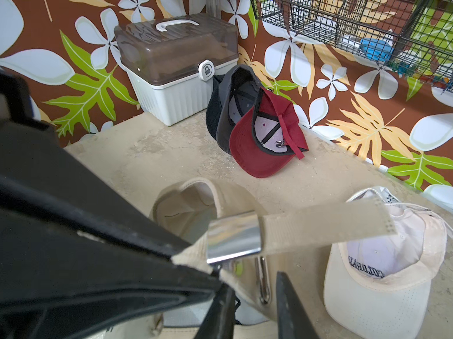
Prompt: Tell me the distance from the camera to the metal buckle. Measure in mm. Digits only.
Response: 72

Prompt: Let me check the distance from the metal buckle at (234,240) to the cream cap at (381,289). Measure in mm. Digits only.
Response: 405

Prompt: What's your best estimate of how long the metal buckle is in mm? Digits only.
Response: 20

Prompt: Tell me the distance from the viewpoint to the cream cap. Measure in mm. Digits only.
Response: 353

